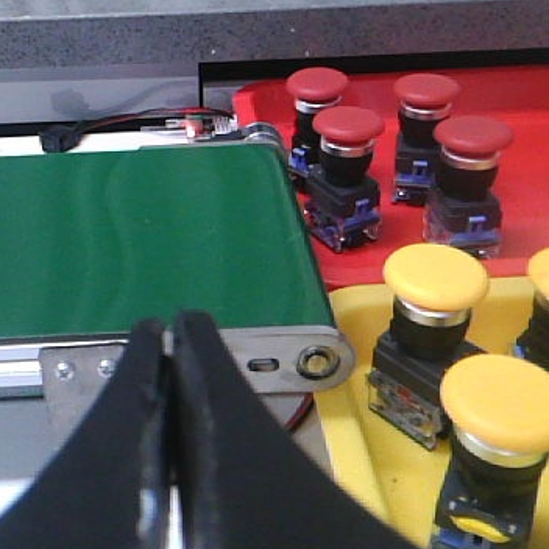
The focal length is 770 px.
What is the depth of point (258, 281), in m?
0.309
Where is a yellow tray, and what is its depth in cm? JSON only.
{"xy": [393, 476], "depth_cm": 30.7}
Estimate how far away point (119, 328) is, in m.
0.287
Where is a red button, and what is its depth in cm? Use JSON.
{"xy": [314, 83], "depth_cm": 46.6}
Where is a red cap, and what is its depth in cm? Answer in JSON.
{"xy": [345, 125], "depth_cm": 41.4}
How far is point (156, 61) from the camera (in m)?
0.565
